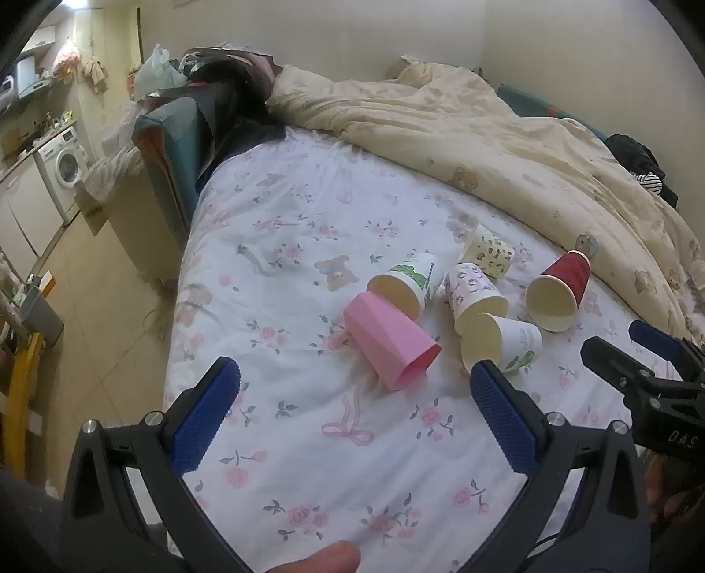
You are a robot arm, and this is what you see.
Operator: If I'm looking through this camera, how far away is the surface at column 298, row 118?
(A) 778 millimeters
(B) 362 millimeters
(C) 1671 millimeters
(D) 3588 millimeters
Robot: A
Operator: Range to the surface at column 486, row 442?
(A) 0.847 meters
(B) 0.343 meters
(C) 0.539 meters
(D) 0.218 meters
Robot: D
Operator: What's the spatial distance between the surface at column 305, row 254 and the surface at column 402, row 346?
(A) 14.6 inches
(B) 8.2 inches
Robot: B
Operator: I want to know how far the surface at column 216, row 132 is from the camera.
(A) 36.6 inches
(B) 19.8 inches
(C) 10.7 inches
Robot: B
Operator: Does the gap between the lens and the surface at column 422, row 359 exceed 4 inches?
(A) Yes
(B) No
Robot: A
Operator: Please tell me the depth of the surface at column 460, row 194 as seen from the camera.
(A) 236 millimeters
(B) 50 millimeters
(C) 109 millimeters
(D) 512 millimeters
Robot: D
